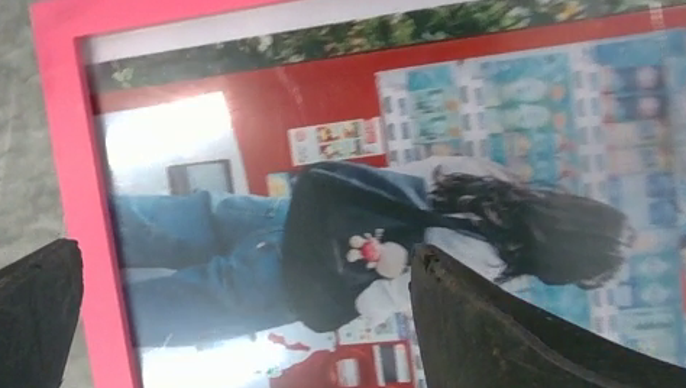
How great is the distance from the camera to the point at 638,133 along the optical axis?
29.9 centimetres

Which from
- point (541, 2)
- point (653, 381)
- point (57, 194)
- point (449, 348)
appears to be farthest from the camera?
point (57, 194)

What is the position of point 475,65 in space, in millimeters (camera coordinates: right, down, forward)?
(59, -58, 292)

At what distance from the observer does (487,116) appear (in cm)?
29.6

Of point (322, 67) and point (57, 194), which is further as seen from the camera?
point (57, 194)

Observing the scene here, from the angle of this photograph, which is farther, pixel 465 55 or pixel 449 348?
pixel 465 55

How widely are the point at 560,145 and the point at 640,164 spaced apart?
0.036m

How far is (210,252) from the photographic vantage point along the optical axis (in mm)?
307

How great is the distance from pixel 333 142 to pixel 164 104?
0.278 ft

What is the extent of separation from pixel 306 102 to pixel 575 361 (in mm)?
228

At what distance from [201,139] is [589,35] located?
183mm

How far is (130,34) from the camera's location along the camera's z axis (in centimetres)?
29.4

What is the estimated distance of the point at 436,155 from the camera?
298 millimetres

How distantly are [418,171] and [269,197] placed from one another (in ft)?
0.235

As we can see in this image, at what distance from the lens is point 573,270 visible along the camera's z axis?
0.306 m

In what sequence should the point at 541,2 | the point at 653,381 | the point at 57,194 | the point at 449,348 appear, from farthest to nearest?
the point at 57,194 → the point at 541,2 → the point at 449,348 → the point at 653,381

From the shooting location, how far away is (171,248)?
30.7 cm

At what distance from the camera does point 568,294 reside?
12.12 inches

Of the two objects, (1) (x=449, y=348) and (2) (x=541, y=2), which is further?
(2) (x=541, y=2)

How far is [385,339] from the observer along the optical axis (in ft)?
1.017

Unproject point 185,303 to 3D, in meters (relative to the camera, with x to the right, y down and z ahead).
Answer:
(-0.079, 0.055, 0.311)

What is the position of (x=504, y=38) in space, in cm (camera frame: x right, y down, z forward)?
(7.1, -7.0, 29.0)

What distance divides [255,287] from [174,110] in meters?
0.095
